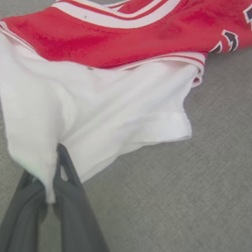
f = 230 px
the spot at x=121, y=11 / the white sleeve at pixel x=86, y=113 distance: 11.5 cm.
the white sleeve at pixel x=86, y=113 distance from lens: 14.5 cm.
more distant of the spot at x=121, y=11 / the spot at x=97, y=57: The spot at x=121, y=11.
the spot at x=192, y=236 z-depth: 16.1 cm.
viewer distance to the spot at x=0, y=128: 15.5 cm.
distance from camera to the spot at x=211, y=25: 20.5 cm.
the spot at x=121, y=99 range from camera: 16.0 cm.
